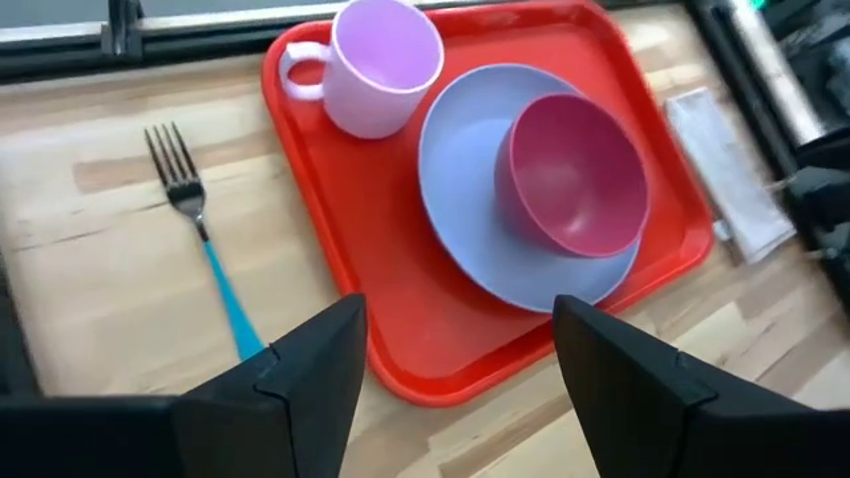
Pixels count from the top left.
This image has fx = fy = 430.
Query: An arrow in the image starts at the blue-handled fork seen at (169,152) and ends at the pale pink plastic mug seen at (381,57). Ignoring vertical movement, which way does it point, left or right? Return JSON.
Result: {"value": "right"}
Query: If I want to set a napkin beside the pale pink plastic mug seen at (381,57) on the side away from the blue-handled fork seen at (169,152), which side of the pale pink plastic mug seen at (381,57) is that in the image, right or left? Return JSON.
Result: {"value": "right"}
